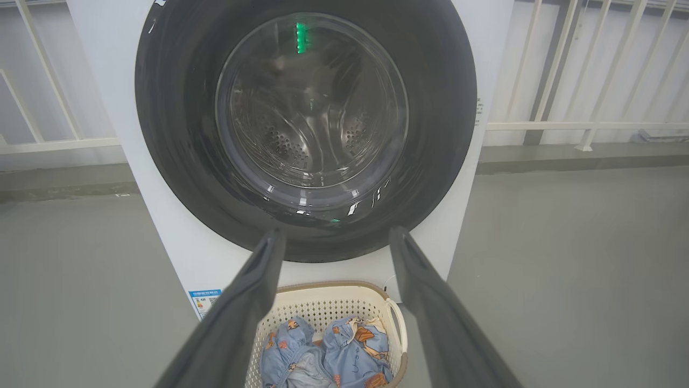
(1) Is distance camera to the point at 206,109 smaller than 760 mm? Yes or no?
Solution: yes
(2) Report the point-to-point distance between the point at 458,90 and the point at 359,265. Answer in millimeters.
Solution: 377 mm
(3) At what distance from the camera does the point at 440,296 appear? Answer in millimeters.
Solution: 77 mm
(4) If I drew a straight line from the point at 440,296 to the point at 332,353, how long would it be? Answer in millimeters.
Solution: 504 mm
